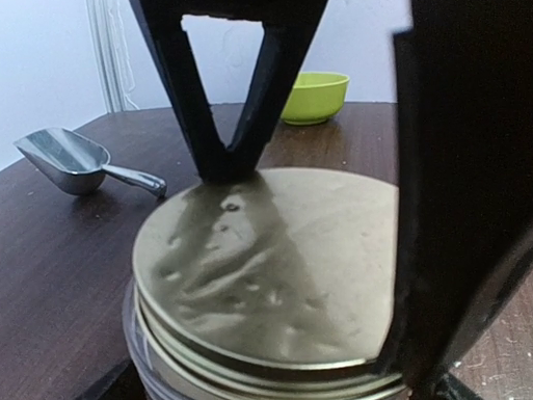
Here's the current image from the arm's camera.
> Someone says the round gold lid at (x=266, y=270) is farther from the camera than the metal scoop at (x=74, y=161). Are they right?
no
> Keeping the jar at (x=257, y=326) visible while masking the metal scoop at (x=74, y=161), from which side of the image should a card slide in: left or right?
left
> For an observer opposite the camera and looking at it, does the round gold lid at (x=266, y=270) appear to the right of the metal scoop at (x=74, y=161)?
no
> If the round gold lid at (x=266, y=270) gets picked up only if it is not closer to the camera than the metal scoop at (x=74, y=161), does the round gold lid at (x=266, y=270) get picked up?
no
